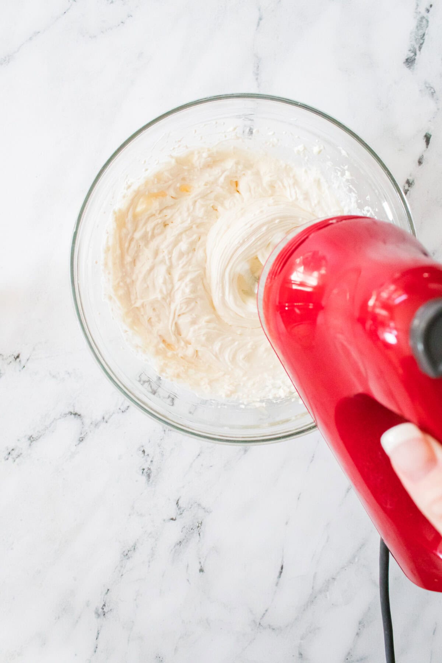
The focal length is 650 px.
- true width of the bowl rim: 24.0 cm.
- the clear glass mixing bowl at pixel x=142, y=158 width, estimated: 25.0 cm.
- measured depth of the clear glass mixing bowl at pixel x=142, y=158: 48.1 cm.
